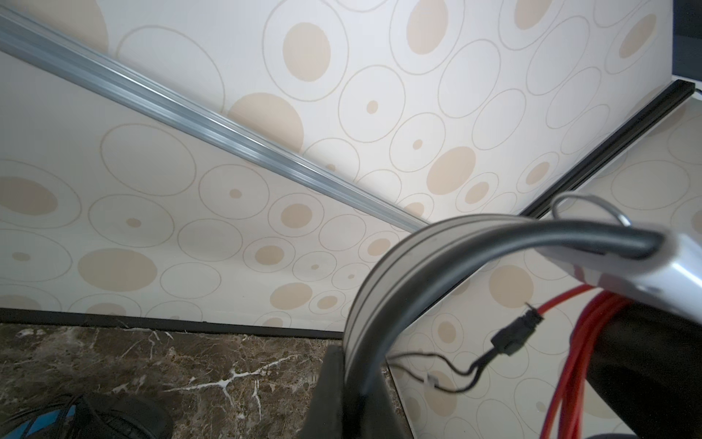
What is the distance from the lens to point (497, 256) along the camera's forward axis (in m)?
0.07

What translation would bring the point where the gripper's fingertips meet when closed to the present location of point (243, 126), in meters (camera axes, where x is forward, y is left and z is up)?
(0.230, 0.137, 0.165)

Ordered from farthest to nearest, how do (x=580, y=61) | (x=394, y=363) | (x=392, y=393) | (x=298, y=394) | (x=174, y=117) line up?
(x=394, y=363), (x=392, y=393), (x=298, y=394), (x=580, y=61), (x=174, y=117)

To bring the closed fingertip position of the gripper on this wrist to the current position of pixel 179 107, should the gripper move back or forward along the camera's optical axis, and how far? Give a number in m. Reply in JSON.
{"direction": "forward", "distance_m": 0.179}

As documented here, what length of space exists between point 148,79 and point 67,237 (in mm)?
284

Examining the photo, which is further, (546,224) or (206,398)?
(206,398)

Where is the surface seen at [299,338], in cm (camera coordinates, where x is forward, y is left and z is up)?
(66.4, 13.2, -30.2)

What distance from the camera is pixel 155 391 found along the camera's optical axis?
423 millimetres

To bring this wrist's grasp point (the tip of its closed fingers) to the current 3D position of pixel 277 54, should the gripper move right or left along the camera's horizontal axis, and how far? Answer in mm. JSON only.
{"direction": "left", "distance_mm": 84}

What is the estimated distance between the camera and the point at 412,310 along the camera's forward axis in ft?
0.21

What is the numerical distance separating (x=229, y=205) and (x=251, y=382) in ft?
1.19

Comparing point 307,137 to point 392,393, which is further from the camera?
point 392,393

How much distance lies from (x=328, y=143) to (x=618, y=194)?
653 millimetres

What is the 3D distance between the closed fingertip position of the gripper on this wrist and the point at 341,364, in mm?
16

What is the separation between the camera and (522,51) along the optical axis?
375 millimetres

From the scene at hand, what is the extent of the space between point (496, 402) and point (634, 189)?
548mm

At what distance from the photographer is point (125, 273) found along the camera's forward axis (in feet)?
1.42

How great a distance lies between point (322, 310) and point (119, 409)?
43.7cm

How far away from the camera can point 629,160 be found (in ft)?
1.79

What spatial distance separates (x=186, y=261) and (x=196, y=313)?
15.5 cm

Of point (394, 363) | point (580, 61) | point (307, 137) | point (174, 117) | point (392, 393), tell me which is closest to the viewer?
point (174, 117)

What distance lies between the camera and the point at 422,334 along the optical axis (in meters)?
0.80

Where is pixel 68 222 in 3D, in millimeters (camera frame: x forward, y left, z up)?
(352, 402, -5)

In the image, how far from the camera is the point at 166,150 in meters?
0.33

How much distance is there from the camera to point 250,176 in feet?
1.27

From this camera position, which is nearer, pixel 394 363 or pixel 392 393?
pixel 392 393

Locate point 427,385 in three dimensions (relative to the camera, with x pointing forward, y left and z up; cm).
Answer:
(74.4, -24.0, -47.2)
